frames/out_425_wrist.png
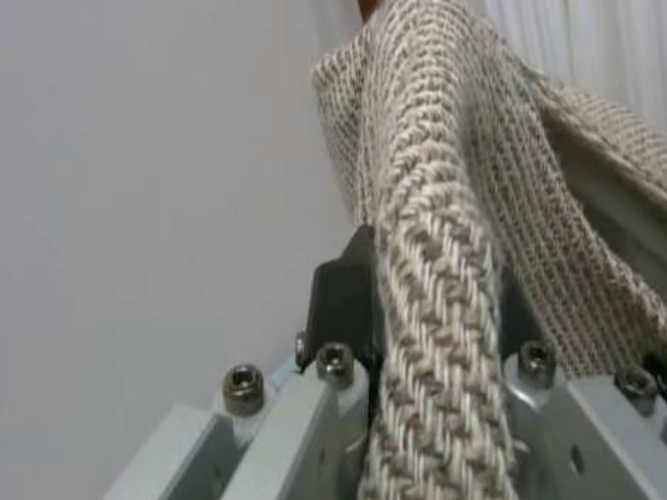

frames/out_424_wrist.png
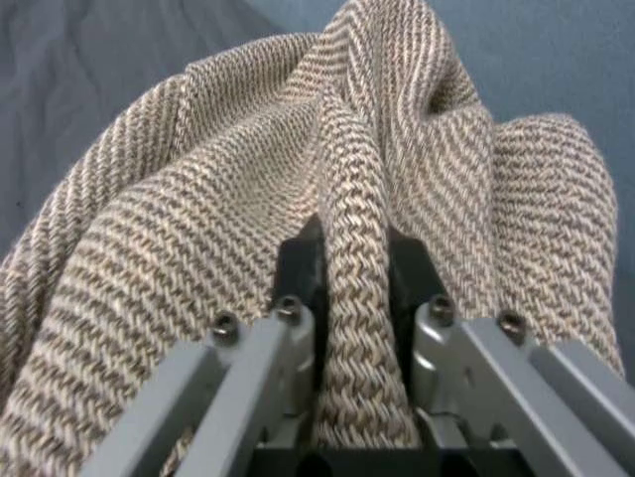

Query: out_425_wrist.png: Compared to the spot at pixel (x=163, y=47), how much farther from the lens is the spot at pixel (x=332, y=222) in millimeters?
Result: 226 millimeters
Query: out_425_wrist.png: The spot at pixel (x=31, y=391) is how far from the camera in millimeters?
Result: 507 millimeters
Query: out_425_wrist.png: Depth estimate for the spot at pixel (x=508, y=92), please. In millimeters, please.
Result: 159 millimeters
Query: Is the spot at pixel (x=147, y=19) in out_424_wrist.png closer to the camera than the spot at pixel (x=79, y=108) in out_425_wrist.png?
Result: yes
